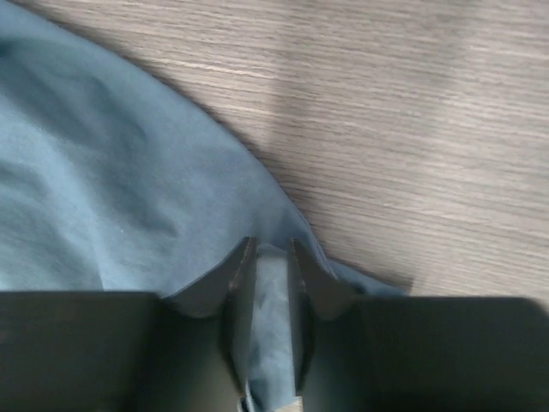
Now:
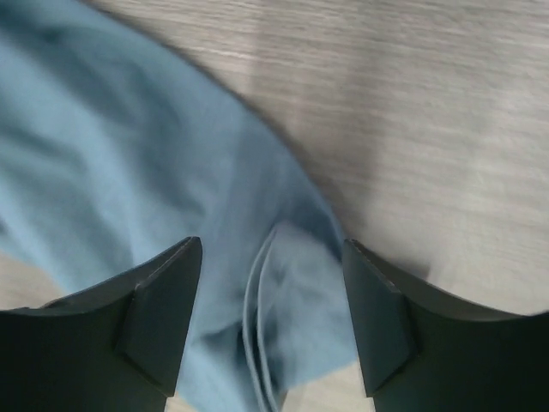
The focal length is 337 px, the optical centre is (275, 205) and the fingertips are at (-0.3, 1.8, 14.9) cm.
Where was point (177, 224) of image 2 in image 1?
[148, 246]
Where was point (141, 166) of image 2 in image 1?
[105, 187]
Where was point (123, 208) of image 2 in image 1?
[88, 232]
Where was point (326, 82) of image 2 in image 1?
[299, 93]
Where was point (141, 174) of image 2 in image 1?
[106, 196]
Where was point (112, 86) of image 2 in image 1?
[71, 102]
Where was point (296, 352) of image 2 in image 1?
[280, 374]
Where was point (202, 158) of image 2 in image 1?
[172, 176]
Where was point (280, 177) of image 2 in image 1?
[255, 193]
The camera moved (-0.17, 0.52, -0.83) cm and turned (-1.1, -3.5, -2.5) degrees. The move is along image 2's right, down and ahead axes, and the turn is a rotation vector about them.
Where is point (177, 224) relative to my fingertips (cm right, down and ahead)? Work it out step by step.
Same point in image 1: (148, 246)
Lens distortion: small
Without the rotation = (148, 246) rotated by (1.1, 3.5, 2.5) degrees = (170, 234)
Disparity in y = 234 - 224 = 10 px
Pixels from centre = 234 - 205 = 29 px
Depth = (focal length * move down - pixels from centre * move ahead) / disparity = (337 * 0.52 - 29 * (-0.83)) / 10 = (175.24 - (-24.07)) / 10 = 199.31 / 10 = 19.9 cm
Right of the camera = (x - centre x) * depth / focal length = (177 - 275) * 19.9 / 337 = -5.8 cm
Down from the camera = (y - centre y) * depth / focal length = (224 - 205) * 19.9 / 337 = 1.1 cm
Offset = (right, down, depth) - fingertips = (-5.8, 1.1, 19.9) - (-0.3, 1.8, 14.9) = (-5.5, -0.7, 5.0) cm
Between the fingers? no
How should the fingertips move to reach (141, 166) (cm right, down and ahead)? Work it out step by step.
Same point in image 1: (105, 187)
Lens distortion: small
Without the rotation = (105, 187) rotated by (1.1, 3.5, 2.5) degrees = (131, 174)
Disparity in x = 131 - 141 = -10 px
Pixels from centre = 131 - 275 = -144 px
Depth = (focal length * move right - pixels from centre * move ahead) / disparity = (337 * (-0.17) - (-144) * (-0.83)) / (-10) = (-57.29 - 119.52) / (-10) = -176.81 / (-10) = 17.7 cm
Right of the camera = (x - centre x) * depth / focal length = (141 - 275) * 17.7 / 337 = -7.0 cm
Down from the camera = (y - centre y) * depth / focal length = (166 - 205) * 17.7 / 337 = -2.0 cm
Offset = (right, down, depth) - fingertips = (-7.0, -2.0, 17.7) - (-0.3, 1.8, 14.9) = (-6.7, -3.8, 2.8) cm
Between the fingers? no
